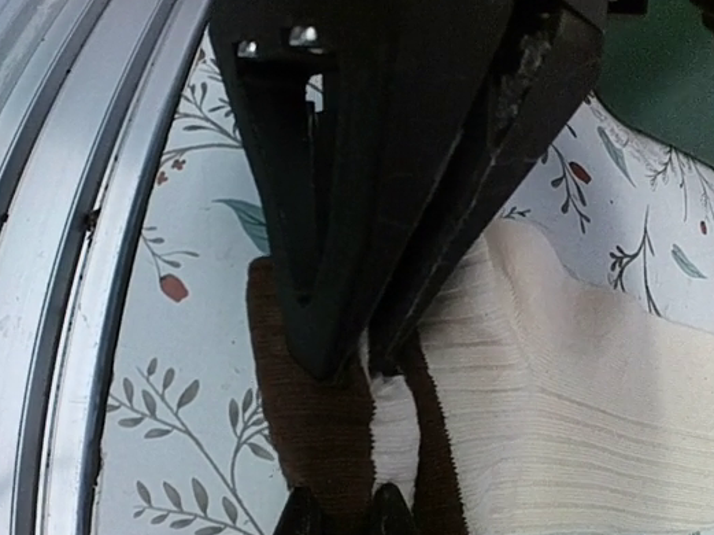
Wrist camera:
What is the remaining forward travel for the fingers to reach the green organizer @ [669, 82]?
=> The green organizer @ [669, 82]: 0.111 metres.
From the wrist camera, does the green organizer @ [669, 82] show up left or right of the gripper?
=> Hmm, right.
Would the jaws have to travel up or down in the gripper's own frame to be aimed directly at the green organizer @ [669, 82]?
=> Go up.
